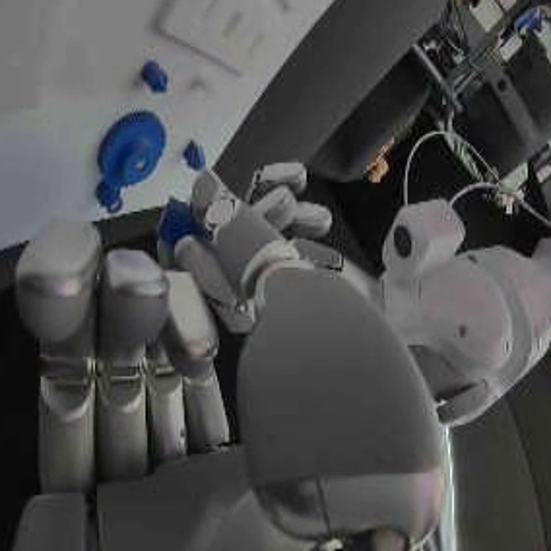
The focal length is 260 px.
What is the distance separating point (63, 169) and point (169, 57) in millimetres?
101

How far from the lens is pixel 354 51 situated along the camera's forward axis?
1.149 ft

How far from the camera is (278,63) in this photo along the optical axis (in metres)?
0.247

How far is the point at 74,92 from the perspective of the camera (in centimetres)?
11.1

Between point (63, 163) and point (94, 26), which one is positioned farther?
point (63, 163)

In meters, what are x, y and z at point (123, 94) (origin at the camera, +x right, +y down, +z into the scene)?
(-0.099, -0.102, 0.142)

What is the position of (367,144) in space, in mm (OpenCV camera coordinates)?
(474, -525, 1236)

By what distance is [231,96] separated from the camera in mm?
238

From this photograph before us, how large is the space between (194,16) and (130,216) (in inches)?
7.63

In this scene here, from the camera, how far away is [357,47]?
0.346 meters

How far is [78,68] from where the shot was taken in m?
0.103

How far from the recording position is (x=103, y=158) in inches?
6.24

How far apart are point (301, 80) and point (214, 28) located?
0.202 m

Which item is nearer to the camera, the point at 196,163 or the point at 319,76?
the point at 196,163

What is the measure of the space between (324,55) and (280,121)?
105 mm

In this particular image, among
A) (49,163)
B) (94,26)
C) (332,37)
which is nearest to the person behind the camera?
(94,26)

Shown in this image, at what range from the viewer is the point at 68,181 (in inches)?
6.03

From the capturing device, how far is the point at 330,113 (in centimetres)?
50.4

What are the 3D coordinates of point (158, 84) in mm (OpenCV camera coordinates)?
(-73, -103, 144)

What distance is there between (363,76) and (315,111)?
0.137 metres

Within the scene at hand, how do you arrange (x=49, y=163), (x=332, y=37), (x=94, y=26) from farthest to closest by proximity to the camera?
(x=332, y=37)
(x=49, y=163)
(x=94, y=26)

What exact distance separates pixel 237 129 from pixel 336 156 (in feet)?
3.579

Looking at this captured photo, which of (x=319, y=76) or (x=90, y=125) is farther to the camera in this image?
(x=319, y=76)
